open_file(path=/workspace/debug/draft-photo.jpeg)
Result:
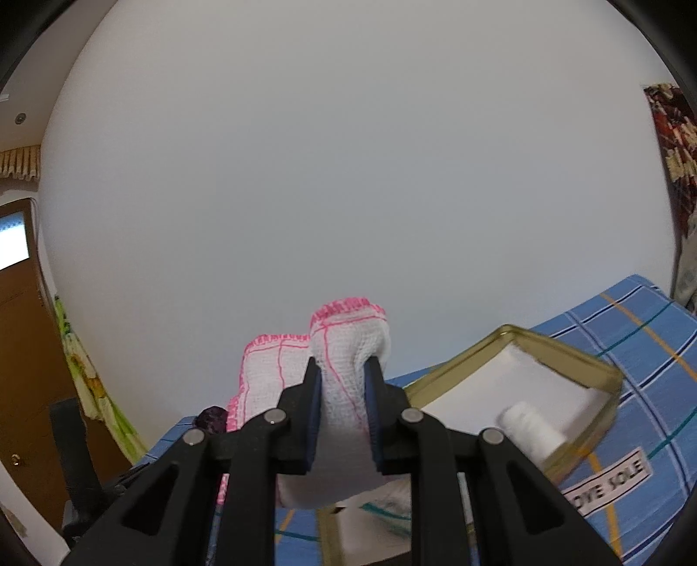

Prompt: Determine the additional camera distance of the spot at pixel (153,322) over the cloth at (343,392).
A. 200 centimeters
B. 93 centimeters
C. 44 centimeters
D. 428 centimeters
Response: C

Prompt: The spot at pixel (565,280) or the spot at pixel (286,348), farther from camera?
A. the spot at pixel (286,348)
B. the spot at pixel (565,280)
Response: B

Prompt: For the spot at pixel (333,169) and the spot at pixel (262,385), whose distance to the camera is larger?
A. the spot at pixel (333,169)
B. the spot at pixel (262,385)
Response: A

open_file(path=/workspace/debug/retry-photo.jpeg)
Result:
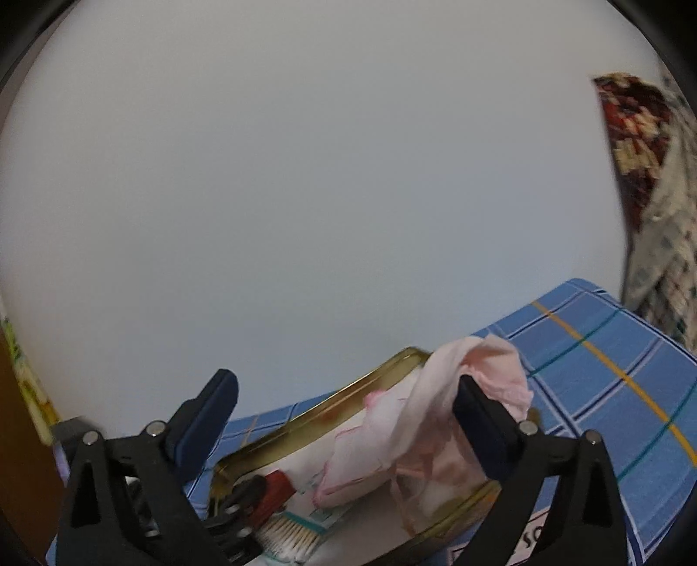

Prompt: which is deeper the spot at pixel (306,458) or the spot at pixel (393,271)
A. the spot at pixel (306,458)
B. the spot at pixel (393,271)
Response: B

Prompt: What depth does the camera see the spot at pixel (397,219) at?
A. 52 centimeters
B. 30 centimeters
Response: B

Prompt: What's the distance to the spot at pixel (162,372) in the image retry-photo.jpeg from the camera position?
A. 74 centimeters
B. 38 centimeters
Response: B

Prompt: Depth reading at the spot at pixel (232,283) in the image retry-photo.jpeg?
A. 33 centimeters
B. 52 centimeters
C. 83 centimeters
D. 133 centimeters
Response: A

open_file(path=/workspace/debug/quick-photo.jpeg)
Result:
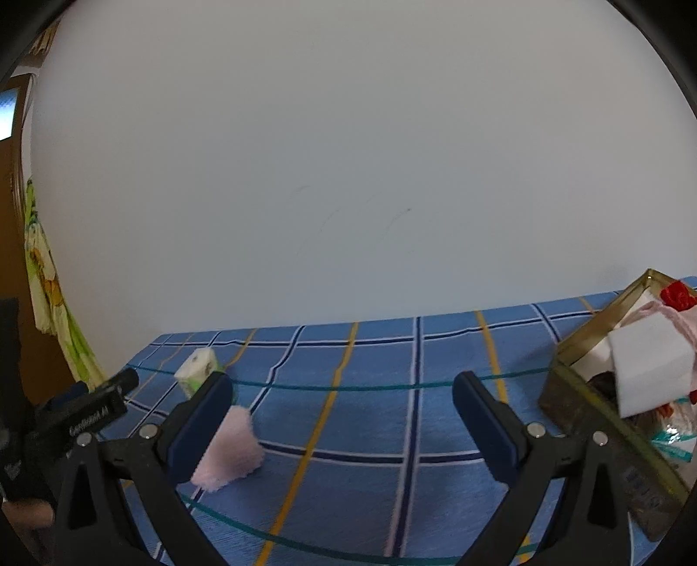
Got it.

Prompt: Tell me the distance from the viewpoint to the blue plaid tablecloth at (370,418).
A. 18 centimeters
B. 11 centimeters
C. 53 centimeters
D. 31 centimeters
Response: A

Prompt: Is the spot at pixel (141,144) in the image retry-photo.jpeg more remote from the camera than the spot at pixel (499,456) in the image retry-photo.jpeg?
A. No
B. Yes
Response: B

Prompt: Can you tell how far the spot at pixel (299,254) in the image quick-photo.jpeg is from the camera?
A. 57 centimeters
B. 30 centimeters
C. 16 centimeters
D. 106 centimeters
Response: B

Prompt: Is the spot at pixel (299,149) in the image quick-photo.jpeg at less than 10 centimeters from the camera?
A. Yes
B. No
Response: B

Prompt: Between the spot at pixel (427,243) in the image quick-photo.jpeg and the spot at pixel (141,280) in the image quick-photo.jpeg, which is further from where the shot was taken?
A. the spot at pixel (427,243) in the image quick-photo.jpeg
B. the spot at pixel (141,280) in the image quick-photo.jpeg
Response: B

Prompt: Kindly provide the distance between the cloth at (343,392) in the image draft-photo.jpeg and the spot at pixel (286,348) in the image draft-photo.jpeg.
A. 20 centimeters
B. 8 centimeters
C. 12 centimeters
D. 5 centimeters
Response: D

